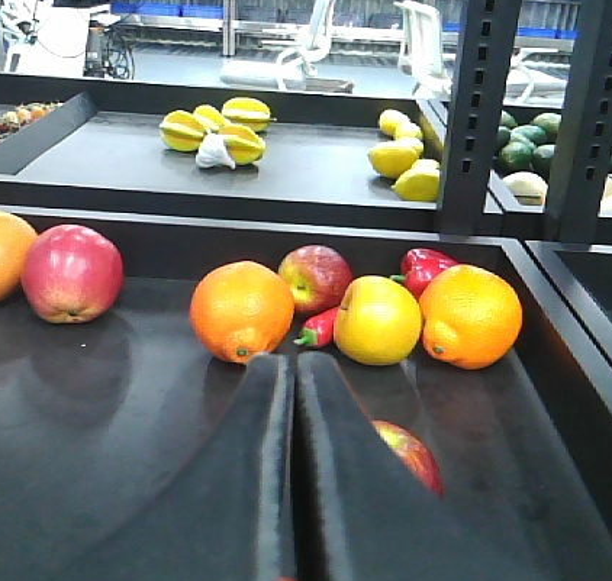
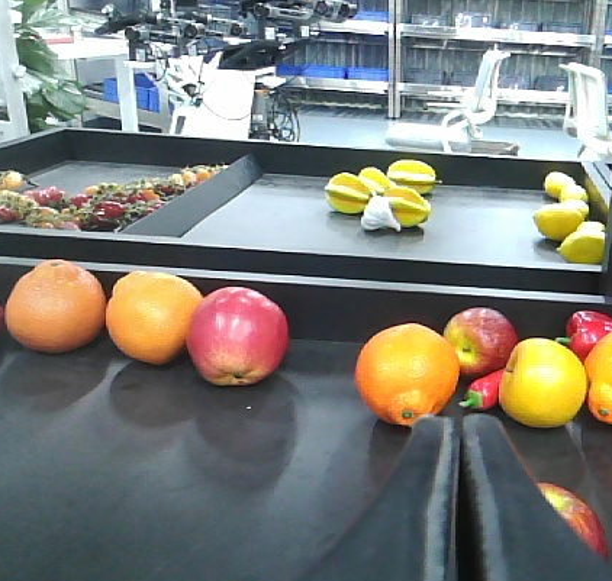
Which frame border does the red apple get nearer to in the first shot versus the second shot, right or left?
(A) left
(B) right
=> (A) left
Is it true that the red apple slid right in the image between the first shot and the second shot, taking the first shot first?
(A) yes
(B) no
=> (A) yes
